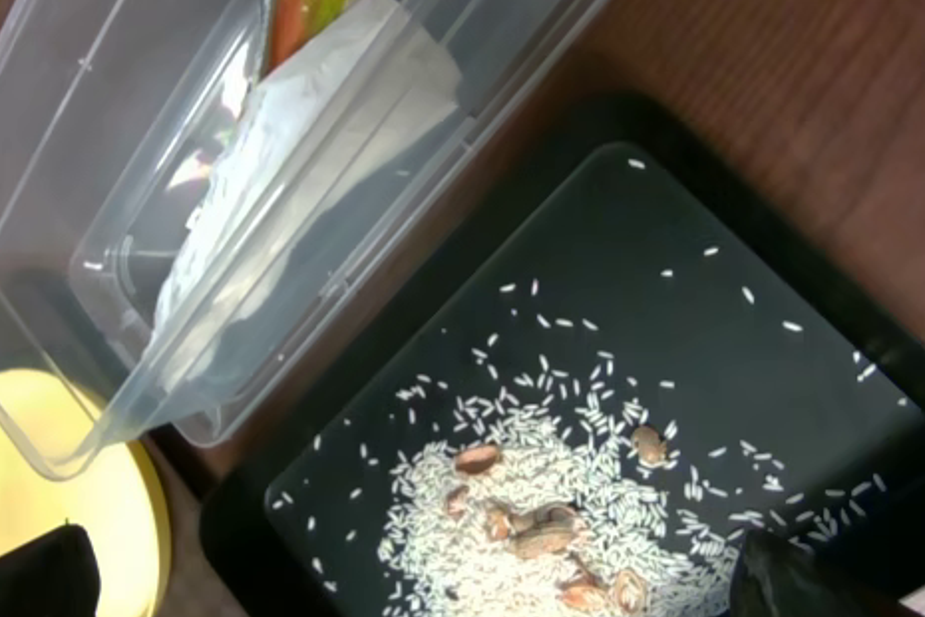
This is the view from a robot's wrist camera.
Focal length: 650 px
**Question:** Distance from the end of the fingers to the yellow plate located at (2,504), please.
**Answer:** 41.2 centimeters

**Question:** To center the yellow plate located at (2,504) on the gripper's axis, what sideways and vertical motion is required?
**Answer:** left: 26.0 centimeters; down: 19.0 centimeters

